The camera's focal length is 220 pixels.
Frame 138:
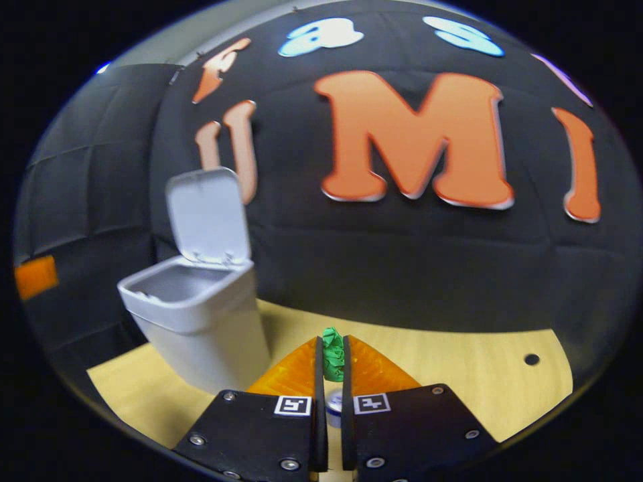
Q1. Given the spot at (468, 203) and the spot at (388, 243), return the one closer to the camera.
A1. The spot at (468, 203)

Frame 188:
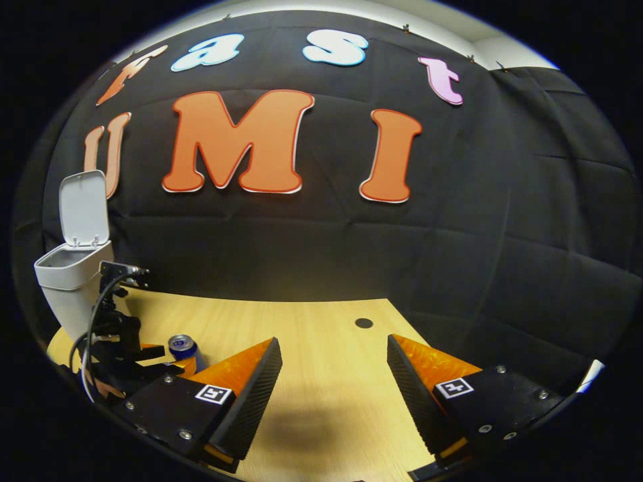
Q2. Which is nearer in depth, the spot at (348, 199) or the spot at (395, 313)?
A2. The spot at (348, 199)

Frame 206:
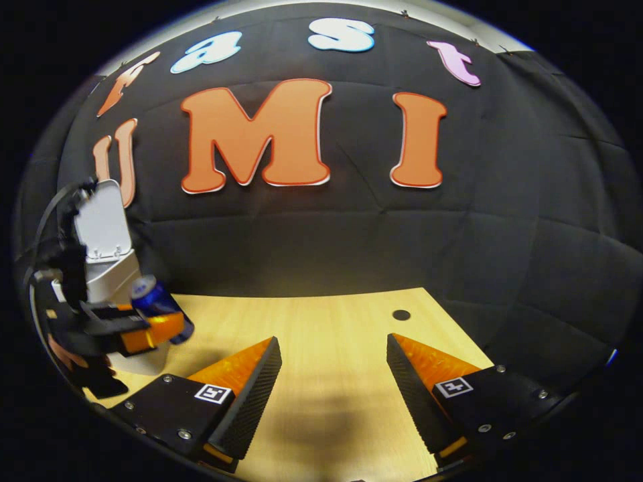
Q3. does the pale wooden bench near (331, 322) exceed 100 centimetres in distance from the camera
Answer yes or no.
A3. No

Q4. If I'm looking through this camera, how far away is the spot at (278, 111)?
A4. Approximately 43.1 centimetres

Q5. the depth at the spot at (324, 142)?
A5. Approximately 48.5 centimetres

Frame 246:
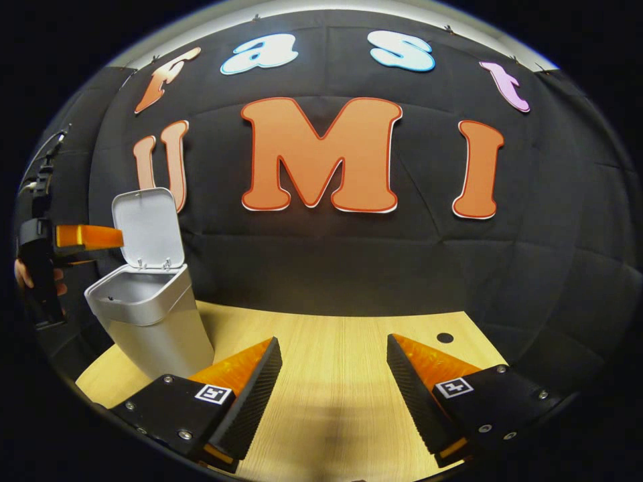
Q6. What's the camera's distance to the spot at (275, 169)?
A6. Approximately 50.7 centimetres

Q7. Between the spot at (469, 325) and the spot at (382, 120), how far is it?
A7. Approximately 82.5 centimetres

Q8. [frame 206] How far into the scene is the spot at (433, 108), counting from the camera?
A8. Approximately 43.4 centimetres

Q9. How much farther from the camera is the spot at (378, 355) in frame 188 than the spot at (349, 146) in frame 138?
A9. 10.0 centimetres

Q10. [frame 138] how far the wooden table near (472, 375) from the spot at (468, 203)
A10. Approximately 46.6 centimetres

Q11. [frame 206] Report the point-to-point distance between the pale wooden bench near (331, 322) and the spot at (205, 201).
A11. Approximately 54.2 centimetres

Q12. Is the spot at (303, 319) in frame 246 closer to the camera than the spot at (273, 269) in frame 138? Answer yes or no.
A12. No

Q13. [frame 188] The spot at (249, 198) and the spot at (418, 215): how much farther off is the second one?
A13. Approximately 10.0 centimetres

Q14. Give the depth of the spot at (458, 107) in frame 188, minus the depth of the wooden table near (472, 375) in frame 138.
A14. 18.1 centimetres

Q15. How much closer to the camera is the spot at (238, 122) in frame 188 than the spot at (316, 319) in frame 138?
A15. 14.6 centimetres

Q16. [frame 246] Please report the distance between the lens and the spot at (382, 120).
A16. Approximately 43.3 centimetres

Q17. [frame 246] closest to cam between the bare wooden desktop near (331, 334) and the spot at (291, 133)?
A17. The spot at (291, 133)

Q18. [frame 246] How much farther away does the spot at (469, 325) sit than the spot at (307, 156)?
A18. Approximately 10.9 centimetres

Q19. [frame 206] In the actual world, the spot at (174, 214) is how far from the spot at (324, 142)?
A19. Approximately 48.0 centimetres

